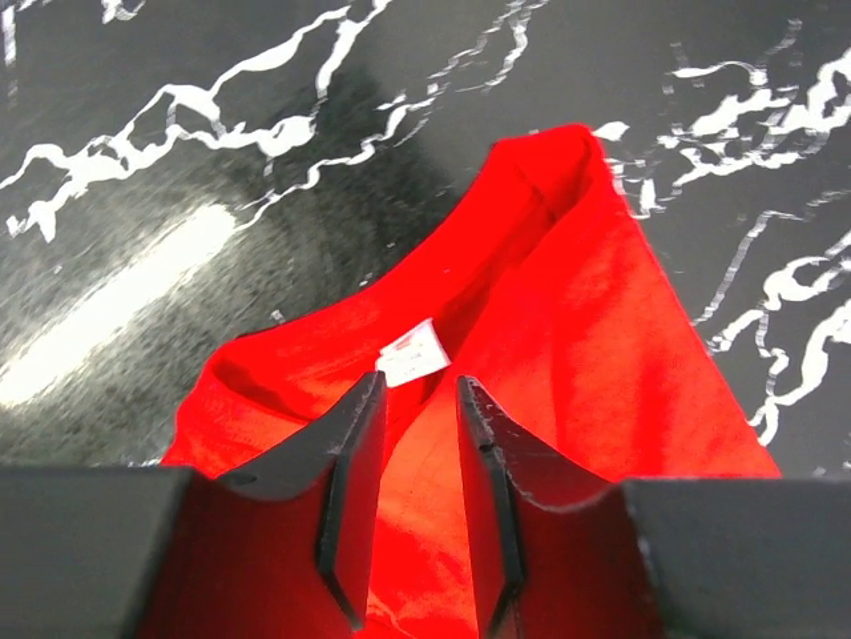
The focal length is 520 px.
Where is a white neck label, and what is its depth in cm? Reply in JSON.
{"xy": [408, 357], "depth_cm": 21.0}
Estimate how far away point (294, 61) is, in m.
0.195
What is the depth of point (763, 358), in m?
0.254
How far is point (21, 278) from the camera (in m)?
0.194
